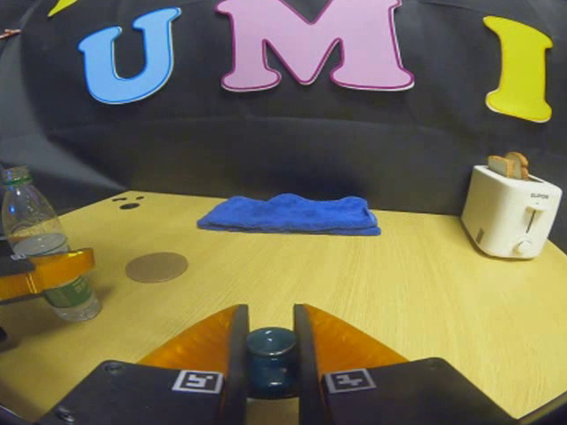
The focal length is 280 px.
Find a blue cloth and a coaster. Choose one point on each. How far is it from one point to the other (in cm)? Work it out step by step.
Blue cloth: pixel (289, 213), depth ≈ 57.0 cm
Coaster: pixel (158, 267), depth ≈ 42.2 cm
Offset in the image plane ≈ 23.7 cm
Depth offset = 57.0 − 42.2 = 14.8 cm
Total distance = √(offset in the image plane² + depth offset²) = √(23.7² + 14.8²) = 27.9 cm
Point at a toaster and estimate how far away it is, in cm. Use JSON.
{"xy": [510, 204], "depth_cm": 32.1}
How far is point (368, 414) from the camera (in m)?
0.049
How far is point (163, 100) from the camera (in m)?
0.608
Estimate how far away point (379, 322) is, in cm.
28.0
